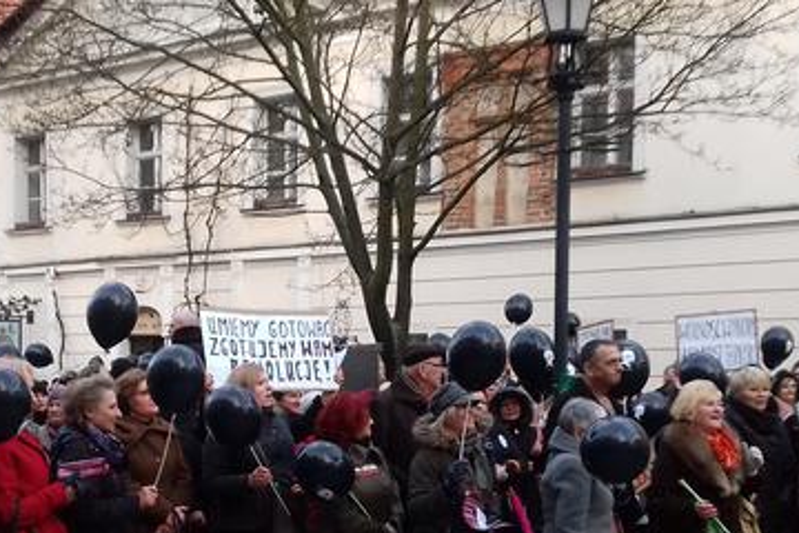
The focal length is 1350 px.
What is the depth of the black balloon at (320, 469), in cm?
651.2
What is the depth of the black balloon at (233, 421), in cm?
661.3
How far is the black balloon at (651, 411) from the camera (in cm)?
896.9
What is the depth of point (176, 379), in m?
6.674
